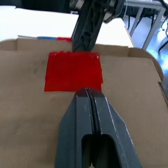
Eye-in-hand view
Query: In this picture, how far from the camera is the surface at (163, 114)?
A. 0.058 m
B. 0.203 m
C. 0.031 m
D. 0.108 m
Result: D.
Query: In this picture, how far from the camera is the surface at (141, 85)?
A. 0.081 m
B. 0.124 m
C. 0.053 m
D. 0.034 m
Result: B.
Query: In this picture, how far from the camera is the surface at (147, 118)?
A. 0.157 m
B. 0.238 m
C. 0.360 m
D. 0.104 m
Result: D.
